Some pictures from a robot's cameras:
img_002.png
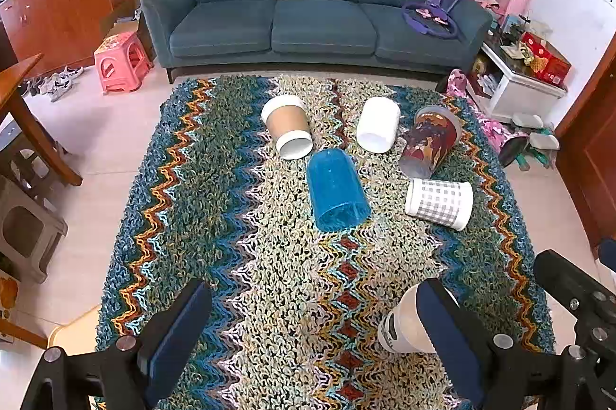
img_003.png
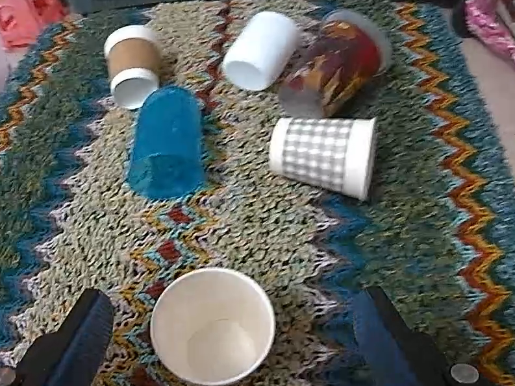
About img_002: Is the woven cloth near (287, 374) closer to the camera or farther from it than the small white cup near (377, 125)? closer
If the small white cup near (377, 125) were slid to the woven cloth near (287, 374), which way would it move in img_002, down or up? down
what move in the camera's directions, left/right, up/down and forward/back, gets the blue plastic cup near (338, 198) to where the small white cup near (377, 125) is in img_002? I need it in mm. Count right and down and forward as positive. [69, -111, 87]
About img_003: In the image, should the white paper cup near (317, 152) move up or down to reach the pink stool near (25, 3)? up
